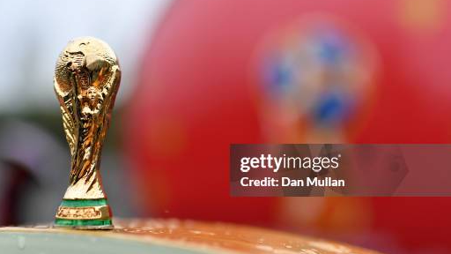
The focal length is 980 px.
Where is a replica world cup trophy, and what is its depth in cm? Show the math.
Location: (85, 127)
Endpoints: (84, 227), (87, 37)
Apparent size = √((87 - 84)² + (227 - 37)²) = 190 px
Real size ≈ 7.2 cm
Distance = focal length × real size / apparent size = 980 × 7.2 / 190 = 37.1 cm
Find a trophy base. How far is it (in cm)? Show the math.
Location: (84, 214)
Endpoints: (56, 213), (111, 215)
Apparent size = √((111 - 56)² + (215 - 213)²) = 55 px
Real size ≈ 2.0 cm
Distance = focal length × real size / apparent size = 980 × 2.0 / 55 = 35.6 cm
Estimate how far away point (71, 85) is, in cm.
37.0
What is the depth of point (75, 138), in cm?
37.9
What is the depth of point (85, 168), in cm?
37.7
